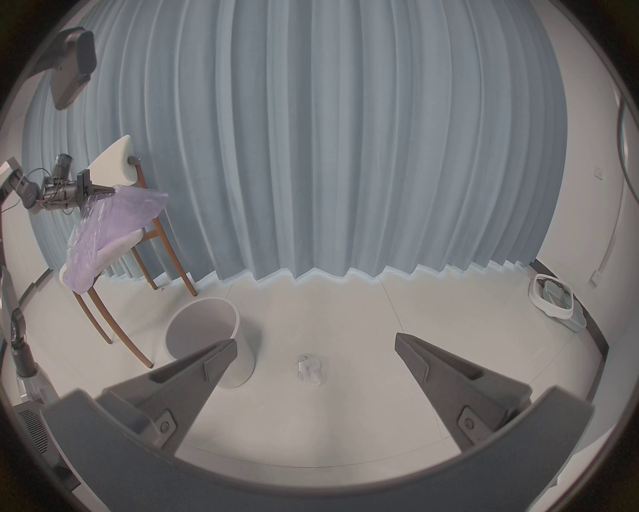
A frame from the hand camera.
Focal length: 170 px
So how far away from us is the spot at pixel column 229, row 298 in this picture in millimetres? Roughly is fine. 774 mm
Work out which of the spot at pixel column 292, row 189 and the spot at pixel column 187, row 271 is closer to the camera. The spot at pixel column 292, row 189
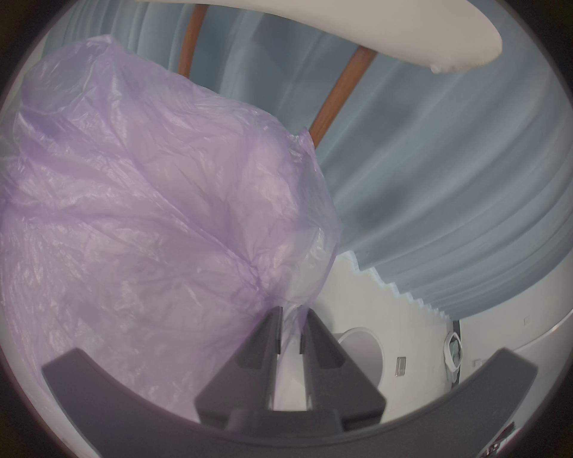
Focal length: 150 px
So how far away from us is the spot at pixel column 401, row 125 in this picture in millimetres? Roughly is fine. 247 mm
Work out which of the spot at pixel column 404, row 317 and the spot at pixel column 383, row 338 is closer to the camera. The spot at pixel column 383, row 338
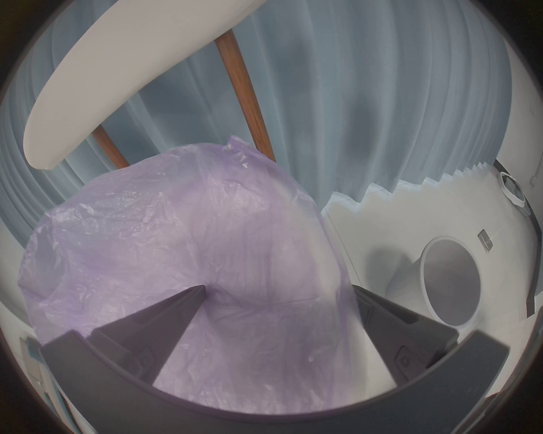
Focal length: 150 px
So how far away from us is the spot at pixel column 333, row 232 in this picture in millimetres? Roughly is fine. 578 mm
Work out which of the spot at pixel column 191, row 139 and the spot at pixel column 363, row 160 is closer to the camera. The spot at pixel column 191, row 139
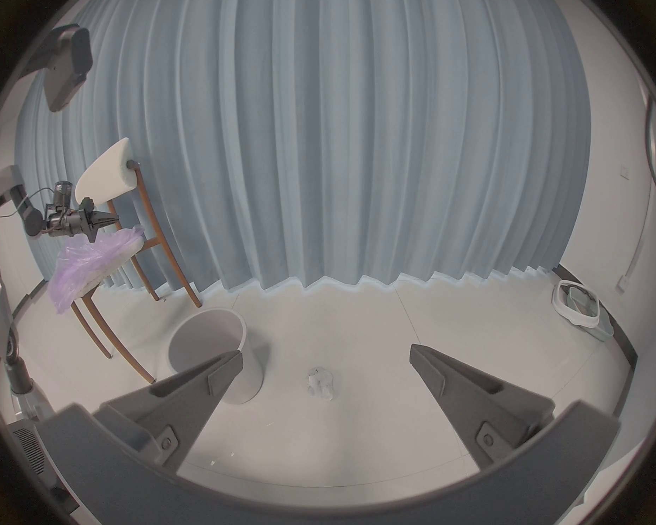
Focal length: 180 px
So how far away from us is the spot at pixel column 318, row 397 in this picture in millimetres? Roughly is fine. 465 mm
Work out which of the spot at pixel column 386, row 421 and the spot at pixel column 454, row 315 is closer to the camera. The spot at pixel column 386, row 421
